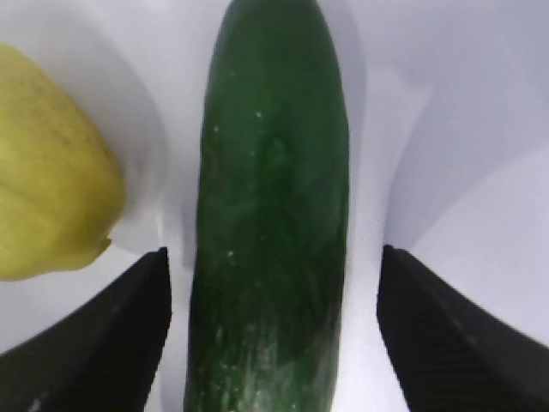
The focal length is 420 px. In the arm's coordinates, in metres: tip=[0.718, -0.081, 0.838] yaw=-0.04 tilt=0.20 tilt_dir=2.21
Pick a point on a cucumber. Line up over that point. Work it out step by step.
Cucumber: pixel (270, 215)
Going straight down, the gripper lands at: (272, 279)
Offset right in the image ≈ 0.001 m
Offset up in the image ≈ 0.025 m
Image right, in the arm's axes = (cos(yaw), sin(yaw)) = (cos(-0.04), sin(-0.04)) = (0.999, -0.040)
Image up, in the arm's axes = (-sin(yaw), cos(yaw)) = (0.040, 0.999)
Move = offset right × image right + offset up × image up = 0.001 × (0.999, -0.040) + 0.025 × (0.040, 0.999) = (0.002, 0.025) m
Target = tip + move = (0.718, -0.081) + (0.002, 0.025) = (0.720, -0.056) m
Length of the move = √(0.002² + 0.025²) = 0.025 m
Already lined up (within 0.02 m)? 0.025 ≥ 0.02, so no
